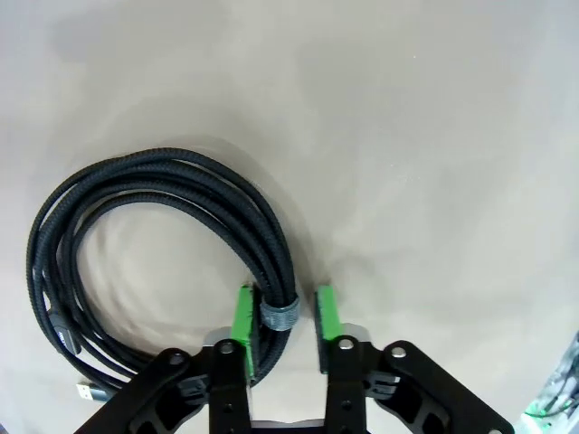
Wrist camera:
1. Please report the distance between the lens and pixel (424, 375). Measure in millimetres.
88 mm
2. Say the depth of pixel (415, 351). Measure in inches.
3.9 in
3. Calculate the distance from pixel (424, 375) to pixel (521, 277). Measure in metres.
0.114 m
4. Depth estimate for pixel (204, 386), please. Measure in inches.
3.7 in
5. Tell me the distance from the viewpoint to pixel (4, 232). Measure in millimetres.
136 mm
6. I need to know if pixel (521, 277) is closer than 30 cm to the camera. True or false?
True
